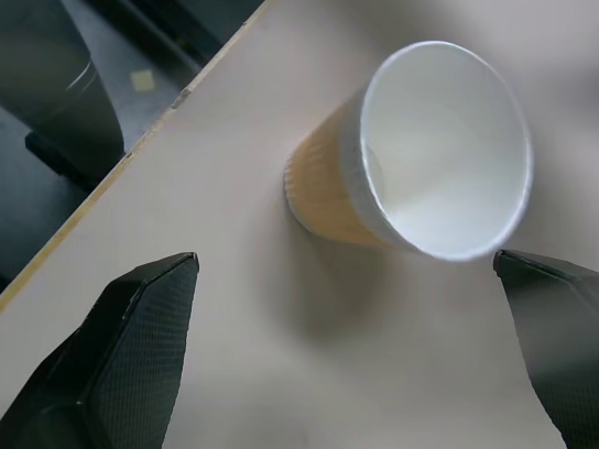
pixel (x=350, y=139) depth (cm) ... 14.1
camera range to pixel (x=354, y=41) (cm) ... 24.4
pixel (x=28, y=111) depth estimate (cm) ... 38.6
